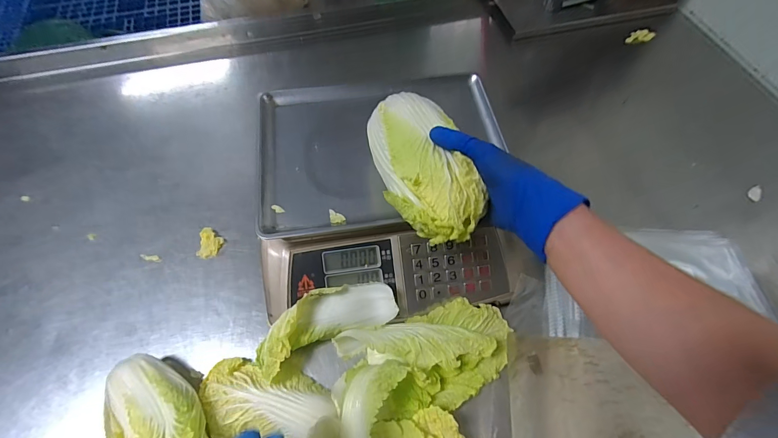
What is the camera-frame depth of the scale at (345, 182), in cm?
52.2
